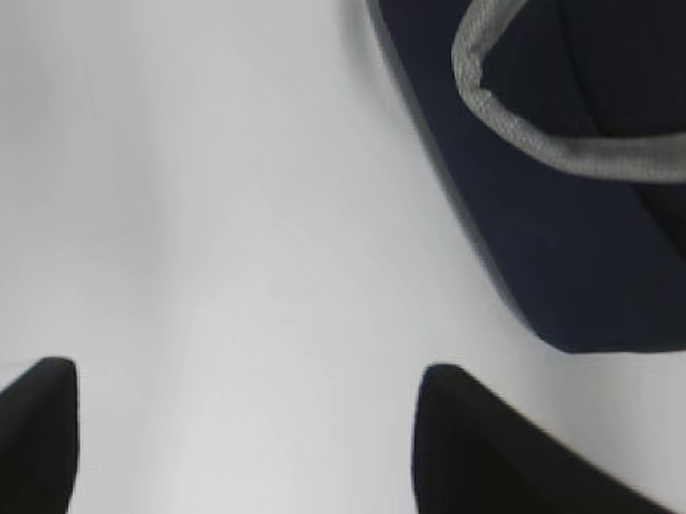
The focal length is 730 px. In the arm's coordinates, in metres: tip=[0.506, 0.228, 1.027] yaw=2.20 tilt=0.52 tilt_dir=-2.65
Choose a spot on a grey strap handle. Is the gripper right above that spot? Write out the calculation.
Grey strap handle: at (682, 156)
Where the gripper would land: (206, 393)
Gap right in the picture ~ 0.159 m
Gap up in the picture ~ 0.088 m
Picture right, in the arm's axes = (cos(yaw), sin(yaw)) = (cos(2.20), sin(2.20)) = (-0.589, 0.808)
Picture up, in the arm's axes = (-sin(yaw), cos(yaw)) = (-0.808, -0.589)
Move = gap right * picture right + gap up * picture up = 0.159 * (-0.589, 0.808) + 0.088 * (-0.808, -0.589) = (-0.165, 0.077) m
Target = tip + move = (0.506, 0.228) + (-0.165, 0.077) = (0.341, 0.305) m
Distance to move = sqrt((-0.165)**2 + 0.077**2) = 0.182 m
Lined up (within 0.02 m)? 0.182 >= 0.02, so no
